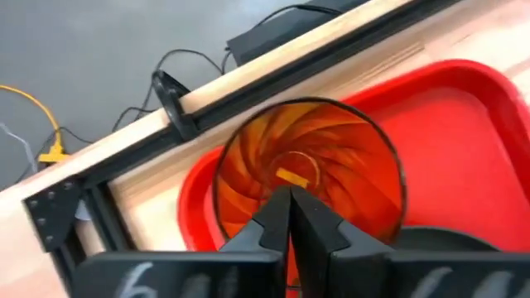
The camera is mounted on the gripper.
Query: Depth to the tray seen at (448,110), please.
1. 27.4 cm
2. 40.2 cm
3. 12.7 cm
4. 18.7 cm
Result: 1
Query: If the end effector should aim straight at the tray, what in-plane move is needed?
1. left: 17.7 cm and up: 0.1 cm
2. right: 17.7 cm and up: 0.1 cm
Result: 2
